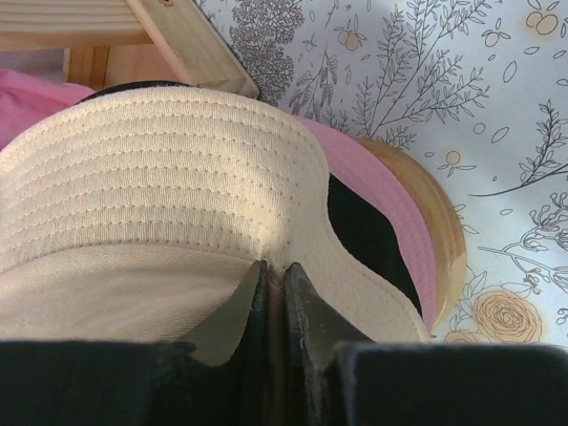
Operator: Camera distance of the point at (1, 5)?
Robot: About 0.277 m
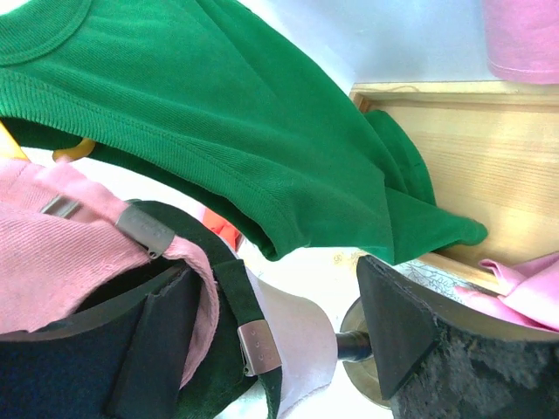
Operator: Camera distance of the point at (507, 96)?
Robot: About 0.402 m
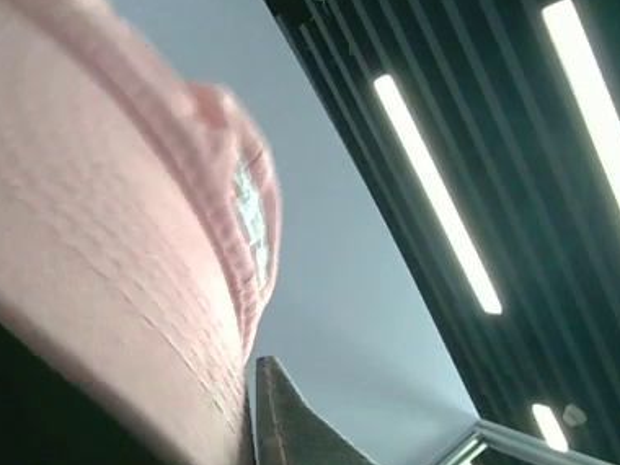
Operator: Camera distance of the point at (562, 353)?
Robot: About 3.074 m
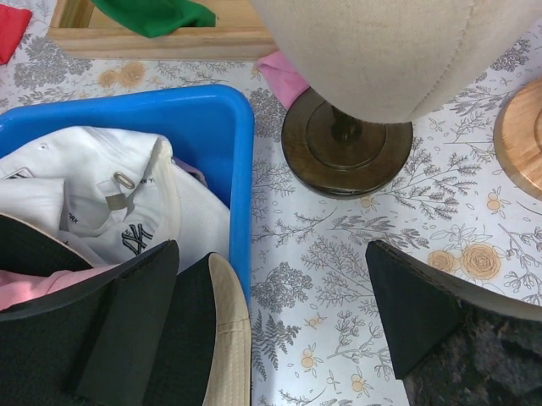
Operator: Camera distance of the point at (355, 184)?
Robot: About 0.384 m
